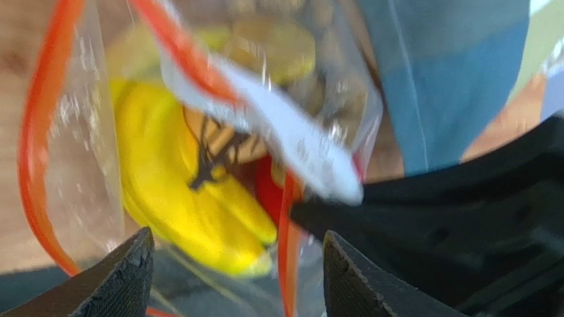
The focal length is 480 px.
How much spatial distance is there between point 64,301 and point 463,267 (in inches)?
5.69

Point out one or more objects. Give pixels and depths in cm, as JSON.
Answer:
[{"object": "yellow banana", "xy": [189, 183], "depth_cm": 26.8}]

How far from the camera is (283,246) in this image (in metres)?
0.247

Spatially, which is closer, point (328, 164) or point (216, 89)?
point (216, 89)

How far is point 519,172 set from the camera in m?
0.174

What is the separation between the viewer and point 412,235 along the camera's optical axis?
0.187 m

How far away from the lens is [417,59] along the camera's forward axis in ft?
1.179

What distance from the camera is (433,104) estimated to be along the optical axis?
0.385 meters

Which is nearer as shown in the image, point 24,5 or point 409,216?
point 409,216

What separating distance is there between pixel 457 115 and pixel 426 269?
22.7 cm

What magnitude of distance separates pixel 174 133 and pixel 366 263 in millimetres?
167

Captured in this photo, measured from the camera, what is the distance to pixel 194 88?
6.80 inches

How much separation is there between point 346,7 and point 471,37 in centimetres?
8.9

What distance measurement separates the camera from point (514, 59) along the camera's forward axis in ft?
1.216

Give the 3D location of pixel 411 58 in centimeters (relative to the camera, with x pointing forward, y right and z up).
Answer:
(35.9, 9.3, 7.3)

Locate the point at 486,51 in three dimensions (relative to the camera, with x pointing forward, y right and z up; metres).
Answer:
(0.355, 0.144, 0.076)

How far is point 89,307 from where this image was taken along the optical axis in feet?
0.269

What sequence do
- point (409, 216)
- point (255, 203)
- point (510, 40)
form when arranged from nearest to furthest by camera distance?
point (409, 216), point (255, 203), point (510, 40)
